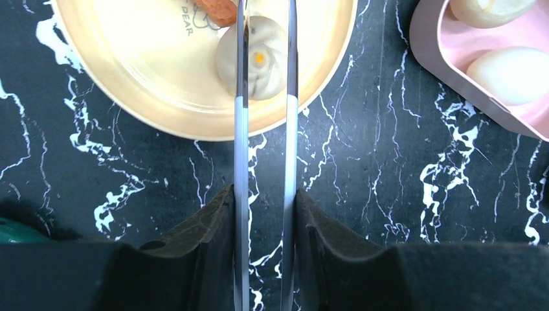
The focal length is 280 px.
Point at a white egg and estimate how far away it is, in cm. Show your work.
Location: (509, 70)
Edges: (507, 47), (507, 104)
Size in the image = 104 - 47 = 57 px
Physical size ≈ 4.4 cm
Depth = focal length * physical size / size in the image = 280 * 4.4 / 57 = 21.6 cm
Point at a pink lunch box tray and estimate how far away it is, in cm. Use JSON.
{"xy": [433, 41], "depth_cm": 20.1}
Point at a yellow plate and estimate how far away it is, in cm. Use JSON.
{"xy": [144, 41], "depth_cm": 20.4}
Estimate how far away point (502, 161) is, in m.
0.296
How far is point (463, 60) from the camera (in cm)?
24.4
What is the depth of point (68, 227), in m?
0.251
